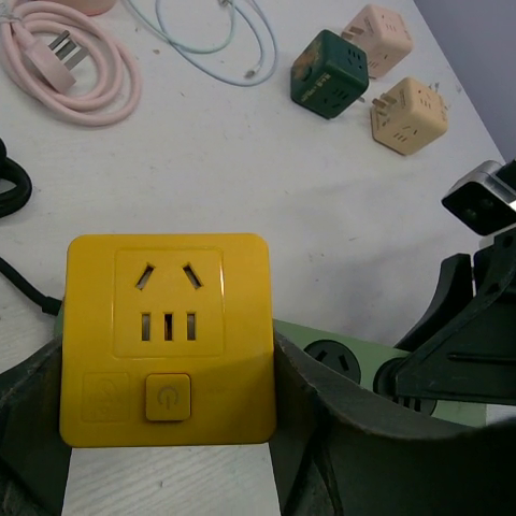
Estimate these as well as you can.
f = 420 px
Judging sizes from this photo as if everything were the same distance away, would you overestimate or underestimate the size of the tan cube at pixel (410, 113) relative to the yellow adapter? underestimate
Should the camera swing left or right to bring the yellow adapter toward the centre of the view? left
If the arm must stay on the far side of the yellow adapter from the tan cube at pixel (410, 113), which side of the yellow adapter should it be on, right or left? left
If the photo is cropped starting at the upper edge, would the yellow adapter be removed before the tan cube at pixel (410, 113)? no
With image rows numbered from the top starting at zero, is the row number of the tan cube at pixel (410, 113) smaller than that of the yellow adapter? yes
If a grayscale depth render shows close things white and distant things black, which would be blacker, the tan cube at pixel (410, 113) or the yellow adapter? the tan cube
